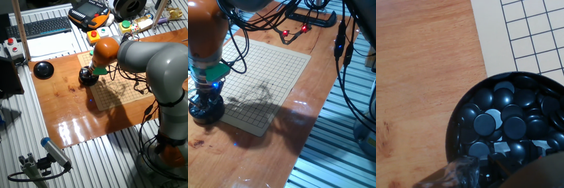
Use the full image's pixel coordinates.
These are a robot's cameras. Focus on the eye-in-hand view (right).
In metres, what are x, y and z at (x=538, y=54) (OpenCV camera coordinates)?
(0.076, -0.045, 0.263)

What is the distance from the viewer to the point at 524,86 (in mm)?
223

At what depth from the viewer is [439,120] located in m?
0.269

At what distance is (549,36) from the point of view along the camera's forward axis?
0.264 meters

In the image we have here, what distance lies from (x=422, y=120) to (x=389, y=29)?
12.4 cm

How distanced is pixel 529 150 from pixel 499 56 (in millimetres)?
113

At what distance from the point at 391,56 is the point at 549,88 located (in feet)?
0.623

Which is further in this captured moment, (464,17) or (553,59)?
(464,17)

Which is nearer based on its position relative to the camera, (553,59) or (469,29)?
(553,59)

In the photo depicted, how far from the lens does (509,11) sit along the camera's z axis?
0.912 ft

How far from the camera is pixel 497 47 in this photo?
0.273 m

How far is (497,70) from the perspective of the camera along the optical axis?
0.268m

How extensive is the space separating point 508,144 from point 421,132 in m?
0.105

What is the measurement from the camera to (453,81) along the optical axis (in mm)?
274

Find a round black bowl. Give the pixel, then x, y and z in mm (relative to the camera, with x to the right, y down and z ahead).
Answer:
(454, 122), at (-14, 26, 221)

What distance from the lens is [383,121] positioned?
280 mm

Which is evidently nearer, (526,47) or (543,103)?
(543,103)

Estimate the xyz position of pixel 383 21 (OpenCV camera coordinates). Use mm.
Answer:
(-109, -92, 304)
